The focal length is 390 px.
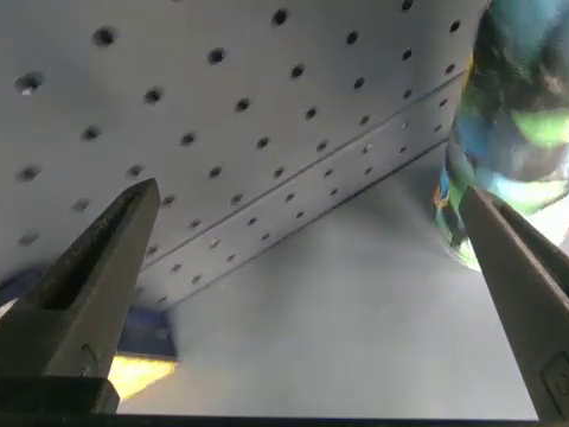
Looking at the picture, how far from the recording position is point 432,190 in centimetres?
23.8

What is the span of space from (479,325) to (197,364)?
0.512 feet

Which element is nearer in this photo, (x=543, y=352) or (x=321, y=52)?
(x=543, y=352)

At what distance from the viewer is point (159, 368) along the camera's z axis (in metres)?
0.22

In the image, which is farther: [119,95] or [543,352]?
[119,95]

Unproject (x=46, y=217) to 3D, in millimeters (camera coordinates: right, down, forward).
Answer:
(-90, 2, 147)

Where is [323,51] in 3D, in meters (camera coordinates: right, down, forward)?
(0.014, -0.061, 0.149)

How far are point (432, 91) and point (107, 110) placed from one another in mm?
155

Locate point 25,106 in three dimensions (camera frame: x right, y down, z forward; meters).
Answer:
(-0.074, -0.031, 0.111)

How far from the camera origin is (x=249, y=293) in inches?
9.38

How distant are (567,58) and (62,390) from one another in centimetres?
13.4

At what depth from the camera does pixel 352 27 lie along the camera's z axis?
5.79 inches

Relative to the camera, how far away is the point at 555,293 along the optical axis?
81 millimetres

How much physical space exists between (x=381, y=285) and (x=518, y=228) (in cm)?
12.6

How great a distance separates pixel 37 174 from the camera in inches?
5.14

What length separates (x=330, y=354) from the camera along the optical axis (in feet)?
0.70

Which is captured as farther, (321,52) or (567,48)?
(321,52)

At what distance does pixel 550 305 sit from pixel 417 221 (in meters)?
0.15

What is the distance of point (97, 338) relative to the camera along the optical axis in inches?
3.31

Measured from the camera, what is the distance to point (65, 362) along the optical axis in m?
0.07

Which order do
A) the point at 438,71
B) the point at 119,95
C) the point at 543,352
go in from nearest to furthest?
the point at 543,352, the point at 119,95, the point at 438,71

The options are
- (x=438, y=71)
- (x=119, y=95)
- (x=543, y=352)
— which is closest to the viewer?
(x=543, y=352)

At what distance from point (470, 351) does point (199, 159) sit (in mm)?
161
